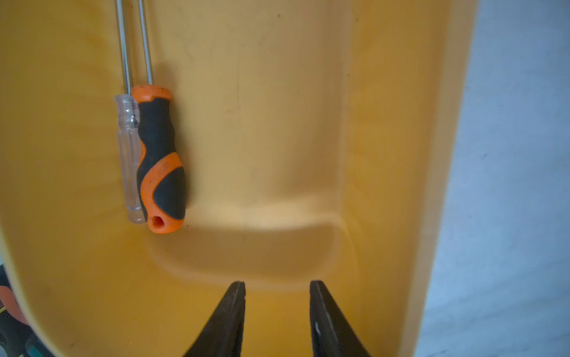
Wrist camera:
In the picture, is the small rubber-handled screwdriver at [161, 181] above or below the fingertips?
above
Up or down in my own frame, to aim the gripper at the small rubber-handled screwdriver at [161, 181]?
up
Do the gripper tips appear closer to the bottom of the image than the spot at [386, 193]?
yes
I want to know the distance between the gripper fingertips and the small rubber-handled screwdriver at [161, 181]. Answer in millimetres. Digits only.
85
